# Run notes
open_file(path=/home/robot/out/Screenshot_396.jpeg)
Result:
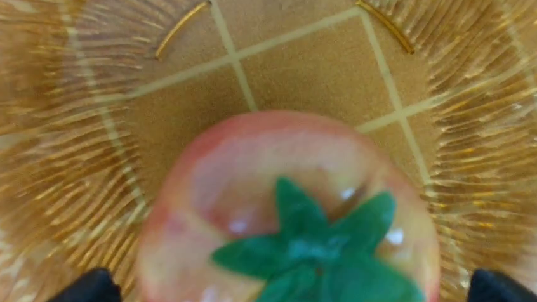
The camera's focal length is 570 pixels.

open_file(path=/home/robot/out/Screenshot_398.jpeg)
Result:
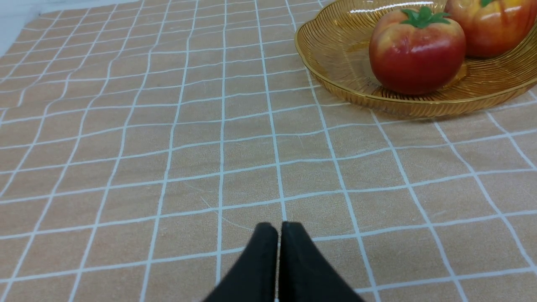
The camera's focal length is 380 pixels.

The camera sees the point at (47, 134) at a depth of 38.9 cm.
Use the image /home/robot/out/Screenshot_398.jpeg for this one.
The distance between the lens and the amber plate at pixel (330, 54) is 44.0 cm.
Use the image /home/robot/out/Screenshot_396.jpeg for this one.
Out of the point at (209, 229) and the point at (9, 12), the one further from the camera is the point at (9, 12).
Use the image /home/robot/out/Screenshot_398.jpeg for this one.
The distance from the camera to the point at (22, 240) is 28.8 cm.
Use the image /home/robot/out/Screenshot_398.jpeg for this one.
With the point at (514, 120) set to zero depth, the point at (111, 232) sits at -4.6 cm.
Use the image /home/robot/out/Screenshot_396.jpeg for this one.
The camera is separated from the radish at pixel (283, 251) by 12.3 cm.
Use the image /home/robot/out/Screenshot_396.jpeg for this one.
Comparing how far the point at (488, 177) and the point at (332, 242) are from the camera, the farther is the point at (488, 177).
